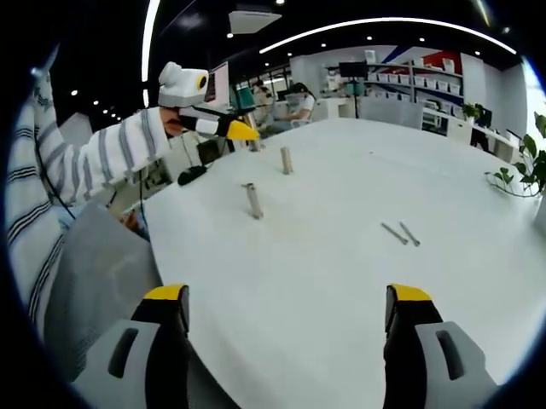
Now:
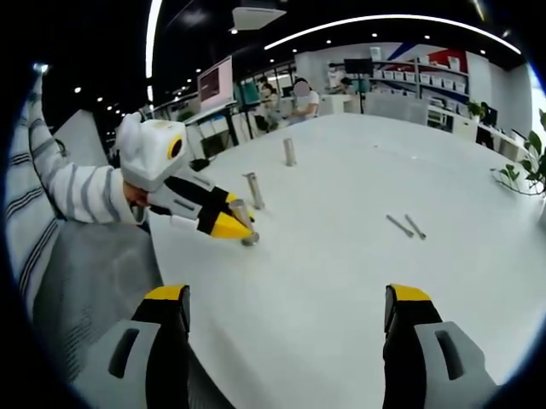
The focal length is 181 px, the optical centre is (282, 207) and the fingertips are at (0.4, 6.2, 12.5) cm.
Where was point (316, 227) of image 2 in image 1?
[313, 235]
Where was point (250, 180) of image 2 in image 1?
[249, 190]
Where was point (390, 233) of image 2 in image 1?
[384, 240]
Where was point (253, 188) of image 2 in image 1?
[252, 198]
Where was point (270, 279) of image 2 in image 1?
[269, 284]
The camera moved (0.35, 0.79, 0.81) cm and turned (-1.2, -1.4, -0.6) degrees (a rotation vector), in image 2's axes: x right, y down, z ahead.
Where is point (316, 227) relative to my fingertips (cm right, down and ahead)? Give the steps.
Match in image 1: (313, 235)
Lens distortion: small
Corrected for the turn = (313, 235) rotated by (1.2, 1.4, 0.6) degrees = (317, 232)
Disparity in y = 232 − 227 = 5 px, too small to triangulate
Estimated depth ≈ 24.5 cm
Right of the camera ≈ 4.8 cm
Down from the camera ≈ 2.7 cm
From the fingertips = (right, down, depth) − fingertips = (4.8, 2.7, 24.5) − (0.4, 6.2, 12.5) = (4.4, -3.5, 12.0) cm
Is that point where the fingertips would close? no
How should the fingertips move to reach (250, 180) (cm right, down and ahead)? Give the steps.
Match in image 1: (249, 190)
Lens distortion: small
Corrected for the turn = (249, 190) rotated by (1.2, 1.4, 0.6) degrees = (254, 186)
Disparity in y = 186 − 180 = 6 px, too small to triangulate
Estimated depth ≈ 27.1 cm
Right of the camera ≈ -4.8 cm
Down from the camera ≈ -4.2 cm
From the fingertips = (right, down, depth) − fingertips = (-4.8, -4.2, 27.1) − (0.4, 6.2, 12.5) = (-5.2, -10.4, 14.6) cm
Is that point where the fingertips would close? no
